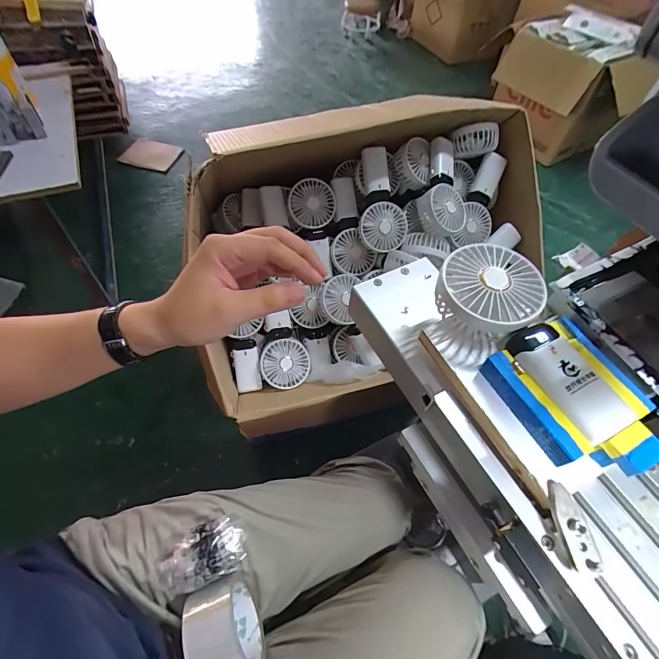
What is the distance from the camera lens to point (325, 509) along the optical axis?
471 millimetres

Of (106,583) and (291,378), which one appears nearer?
(106,583)

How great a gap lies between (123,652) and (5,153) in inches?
32.15

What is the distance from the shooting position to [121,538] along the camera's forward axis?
1.442ft

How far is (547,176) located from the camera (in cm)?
200.5

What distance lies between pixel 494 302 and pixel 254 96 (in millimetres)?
2207

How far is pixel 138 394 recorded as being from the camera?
3.791 feet

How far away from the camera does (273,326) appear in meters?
0.685

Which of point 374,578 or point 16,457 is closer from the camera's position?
point 374,578

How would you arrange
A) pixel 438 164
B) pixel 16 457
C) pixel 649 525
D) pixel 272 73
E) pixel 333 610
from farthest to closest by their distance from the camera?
pixel 272 73
pixel 16 457
pixel 438 164
pixel 333 610
pixel 649 525

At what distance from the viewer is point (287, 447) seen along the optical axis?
1.118 metres

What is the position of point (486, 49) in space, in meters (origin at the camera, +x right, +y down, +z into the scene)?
(0.907, -1.618, 2.200)

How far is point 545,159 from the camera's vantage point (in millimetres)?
1938

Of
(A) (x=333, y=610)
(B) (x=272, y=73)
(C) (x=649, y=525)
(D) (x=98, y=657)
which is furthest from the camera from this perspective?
(B) (x=272, y=73)

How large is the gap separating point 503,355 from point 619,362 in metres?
0.098

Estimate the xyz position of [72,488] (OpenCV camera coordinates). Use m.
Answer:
(-0.708, 0.438, 1.047)

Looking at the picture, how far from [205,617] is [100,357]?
26.7 cm

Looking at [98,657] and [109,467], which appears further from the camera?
[109,467]

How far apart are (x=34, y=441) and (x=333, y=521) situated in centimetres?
103.6

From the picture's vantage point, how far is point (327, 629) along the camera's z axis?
384 mm

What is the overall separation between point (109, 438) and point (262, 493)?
83.4 centimetres

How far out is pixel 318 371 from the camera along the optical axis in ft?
2.400

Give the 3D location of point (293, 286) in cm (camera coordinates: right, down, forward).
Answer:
(-3.0, -3.6, 31.8)
